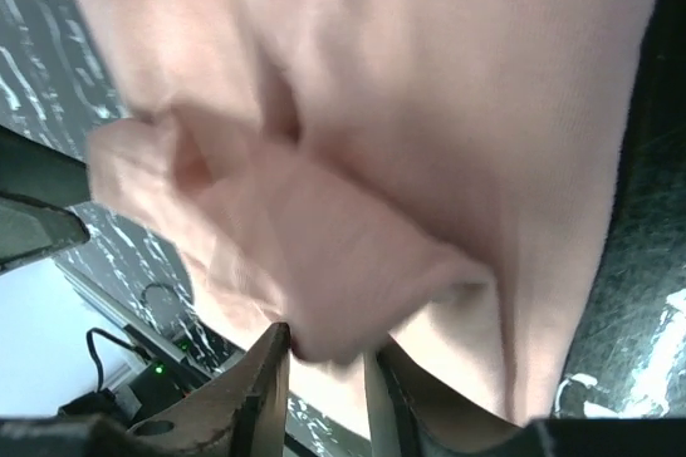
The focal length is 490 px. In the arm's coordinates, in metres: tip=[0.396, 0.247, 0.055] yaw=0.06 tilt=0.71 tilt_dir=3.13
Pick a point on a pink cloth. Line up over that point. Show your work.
Pink cloth: at (370, 150)
Spot straight below the gripper: (410, 251)
Error right in the picture ≈ -0.006 m
Error up in the picture ≈ 0.049 m
Picture right, in the arm's axes = (cos(yaw), sin(yaw)) = (cos(0.06), sin(0.06)) = (0.998, 0.060)
Picture up, in the arm's axes = (-sin(yaw), cos(yaw)) = (-0.060, 0.998)
Move = error right × picture right + error up × picture up = -0.006 × (0.998, 0.060) + 0.049 × (-0.060, 0.998) = (-0.009, 0.049) m
New position = tip + move = (0.396, 0.247) + (-0.009, 0.049) = (0.387, 0.296) m
Distance to move = √((-0.009)² + 0.049²) = 0.050 m
Already lined up (within 0.02 m)? 0.050 ≥ 0.02, so no
